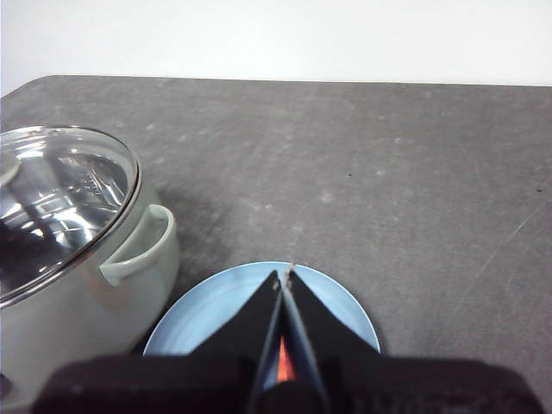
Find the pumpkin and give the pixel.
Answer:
[285, 373]

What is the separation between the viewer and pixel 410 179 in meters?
0.510

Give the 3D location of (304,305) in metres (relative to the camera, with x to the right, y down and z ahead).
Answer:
(0.006, 0.026, 0.102)

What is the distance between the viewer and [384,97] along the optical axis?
68.7 cm

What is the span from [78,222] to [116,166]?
99 millimetres

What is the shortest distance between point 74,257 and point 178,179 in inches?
11.79

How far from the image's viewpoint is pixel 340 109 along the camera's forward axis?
671 millimetres

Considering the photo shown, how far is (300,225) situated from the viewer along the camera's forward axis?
1.543ft

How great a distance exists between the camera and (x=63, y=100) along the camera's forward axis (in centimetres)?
82.7

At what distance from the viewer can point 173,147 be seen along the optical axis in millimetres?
635

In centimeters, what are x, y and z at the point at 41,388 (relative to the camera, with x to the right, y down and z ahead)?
(-18.7, 14.2, 30.1)

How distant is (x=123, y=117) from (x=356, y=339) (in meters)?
0.748

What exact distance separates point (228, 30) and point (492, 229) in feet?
1.953

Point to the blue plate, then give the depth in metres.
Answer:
(208, 311), 0.385 metres

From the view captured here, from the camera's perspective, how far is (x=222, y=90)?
781 millimetres

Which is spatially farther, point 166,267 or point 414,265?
point 414,265

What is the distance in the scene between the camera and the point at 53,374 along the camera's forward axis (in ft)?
0.981

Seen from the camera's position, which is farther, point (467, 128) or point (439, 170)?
point (467, 128)
